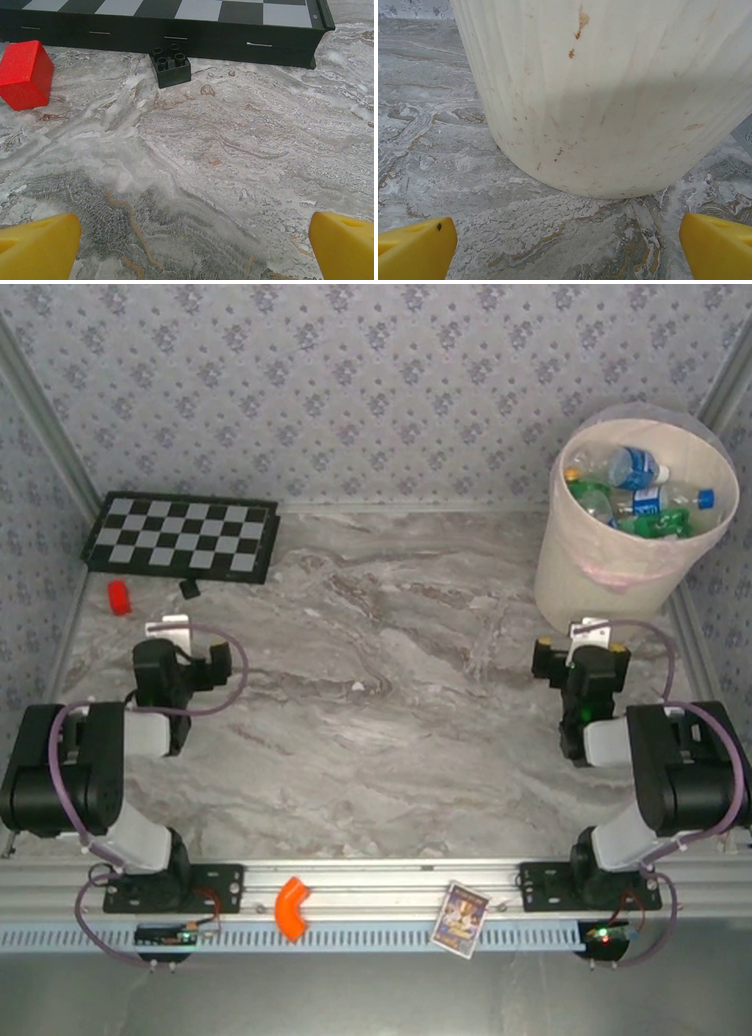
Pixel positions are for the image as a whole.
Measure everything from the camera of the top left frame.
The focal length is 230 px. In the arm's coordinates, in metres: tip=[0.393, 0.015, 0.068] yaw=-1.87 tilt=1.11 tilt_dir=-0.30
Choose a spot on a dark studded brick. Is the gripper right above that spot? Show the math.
Dark studded brick: at (171, 67)
Where the gripper would land: (194, 253)
Offset right in the image ≈ -0.019 m
Offset up in the image ≈ 0.151 m
Image right, in the arm's axes = (cos(yaw), sin(yaw)) = (cos(-1.87), sin(-1.87)) = (-0.295, -0.956)
Image up, in the arm's axes = (-sin(yaw), cos(yaw)) = (0.956, -0.295)
Move = offset right × image right + offset up × image up = -0.019 × (-0.295, -0.956) + 0.151 × (0.956, -0.295) = (0.150, -0.026) m
Goal = tip + move = (0.393, 0.015) + (0.150, -0.026) = (0.543, -0.011) m
Length of the move = √(0.150² + (-0.026)²) = 0.152 m
Lined up (within 0.02 m)? 0.152 ≥ 0.02, so no
